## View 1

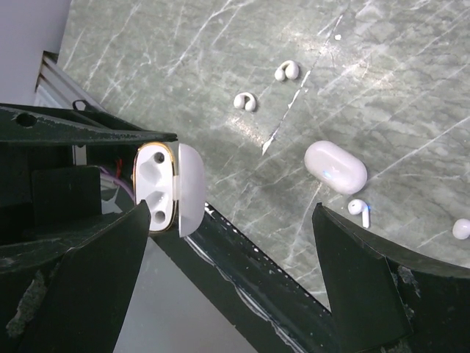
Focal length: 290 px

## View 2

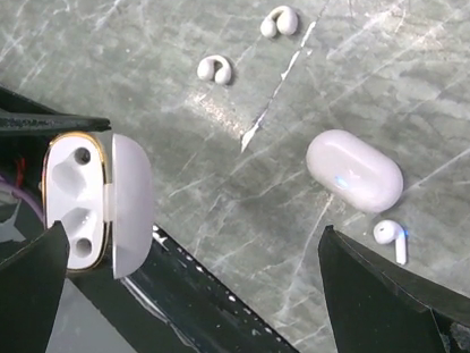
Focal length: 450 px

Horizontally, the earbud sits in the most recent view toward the right.
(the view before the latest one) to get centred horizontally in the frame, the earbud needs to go left.
